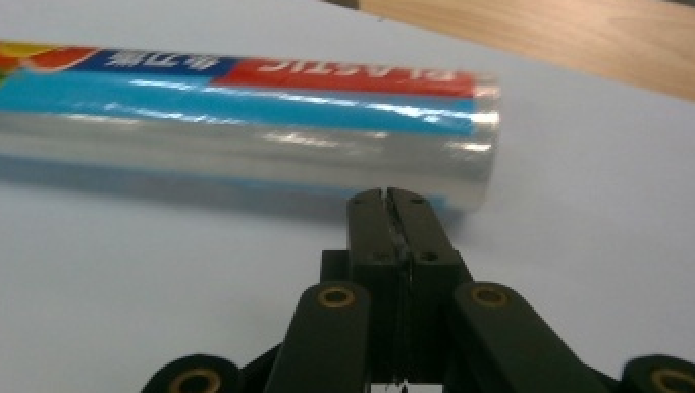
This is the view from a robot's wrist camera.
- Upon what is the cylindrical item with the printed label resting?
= A pale, flat surface
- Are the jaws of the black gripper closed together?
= Yes, the jaws of the gripper are closed together.
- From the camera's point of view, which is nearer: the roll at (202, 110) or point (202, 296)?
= roll at (202, 110)
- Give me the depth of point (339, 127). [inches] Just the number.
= 6.7
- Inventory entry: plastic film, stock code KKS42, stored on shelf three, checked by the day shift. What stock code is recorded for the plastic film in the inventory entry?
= The recorded stock code is KKS42.
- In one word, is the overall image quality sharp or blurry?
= Blurry
